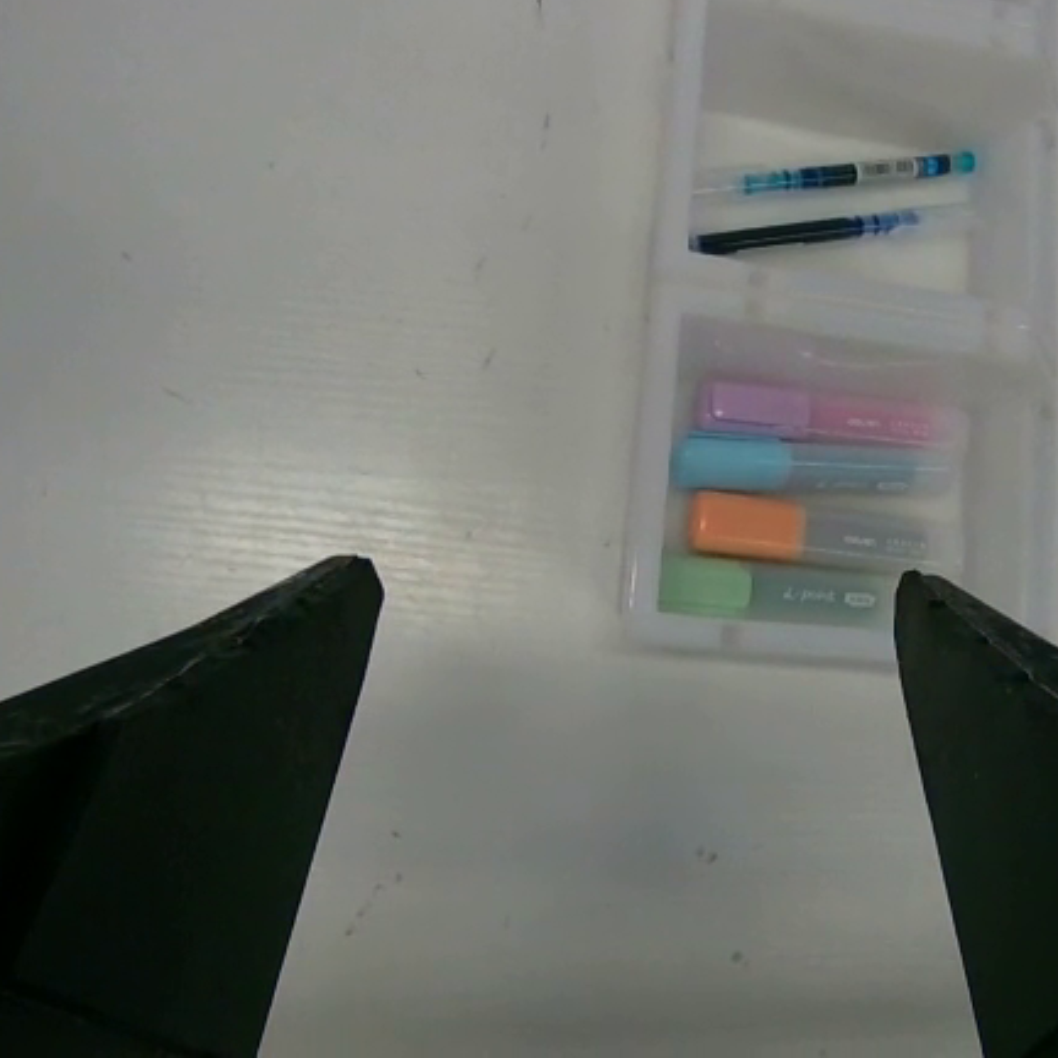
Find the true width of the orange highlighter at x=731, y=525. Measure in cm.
2.4 centimeters.

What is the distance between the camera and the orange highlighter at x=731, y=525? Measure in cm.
37.2 centimeters.

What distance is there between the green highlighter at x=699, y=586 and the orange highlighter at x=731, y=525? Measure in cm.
2.7 centimeters.

